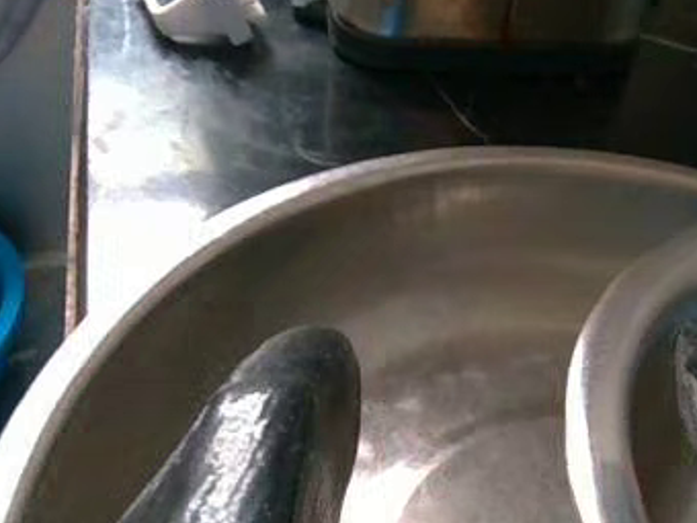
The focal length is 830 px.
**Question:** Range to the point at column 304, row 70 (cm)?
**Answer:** 27.6

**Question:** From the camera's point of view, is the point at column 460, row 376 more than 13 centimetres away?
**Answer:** yes

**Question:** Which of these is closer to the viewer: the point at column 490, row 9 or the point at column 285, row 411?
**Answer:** point at column 285, row 411

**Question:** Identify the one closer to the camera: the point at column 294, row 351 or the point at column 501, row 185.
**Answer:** point at column 294, row 351

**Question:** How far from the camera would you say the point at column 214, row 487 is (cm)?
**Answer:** 6.3

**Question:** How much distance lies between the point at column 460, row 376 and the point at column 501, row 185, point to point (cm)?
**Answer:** 4.5

